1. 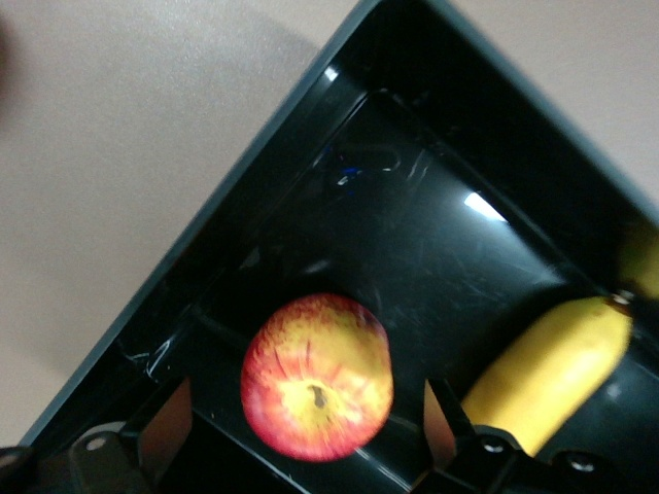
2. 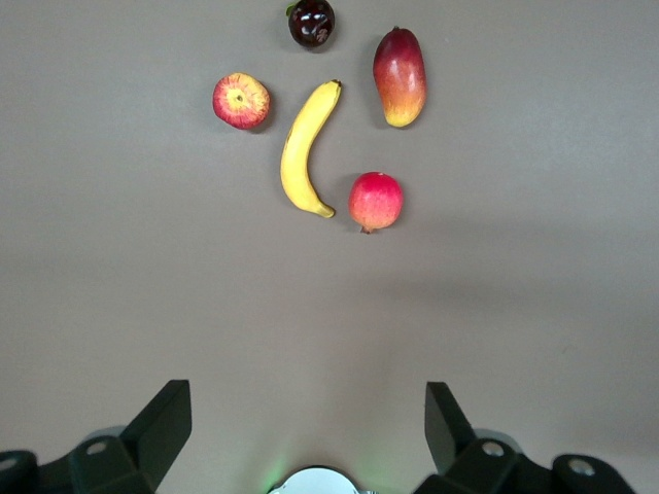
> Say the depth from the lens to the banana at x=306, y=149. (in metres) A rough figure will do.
Around 0.56 meters
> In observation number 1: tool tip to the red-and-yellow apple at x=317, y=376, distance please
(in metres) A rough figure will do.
Around 0.01 meters
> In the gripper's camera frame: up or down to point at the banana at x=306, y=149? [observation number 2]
Up
